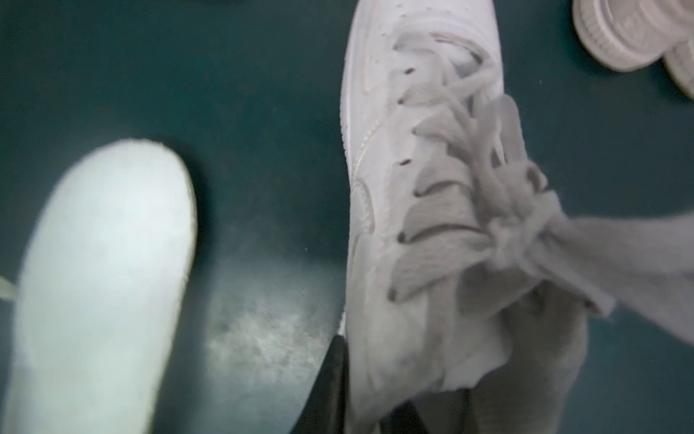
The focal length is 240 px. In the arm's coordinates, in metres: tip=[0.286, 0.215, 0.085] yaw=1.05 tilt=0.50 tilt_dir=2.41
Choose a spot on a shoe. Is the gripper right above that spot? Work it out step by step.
Shoe: pixel (102, 282)
Where the gripper would land: (339, 293)
Offset right in the image ≈ -0.141 m
Offset up in the image ≈ 0.013 m
Image right, in the arm's axes = (cos(yaw), sin(yaw)) = (cos(1.05), sin(1.05)) = (0.498, 0.867)
Image up, in the arm's axes = (-sin(yaw), cos(yaw)) = (-0.867, 0.498)
Move = offset right × image right + offset up × image up = -0.141 × (0.498, 0.867) + 0.013 × (-0.867, 0.498) = (-0.081, -0.116) m
Target = tip + move = (0.286, 0.215) + (-0.081, -0.116) = (0.205, 0.099) m
Distance to move = √((-0.081)² + (-0.116)²) = 0.141 m
Lined up (within 0.02 m)? 0.141 ≥ 0.02, so no
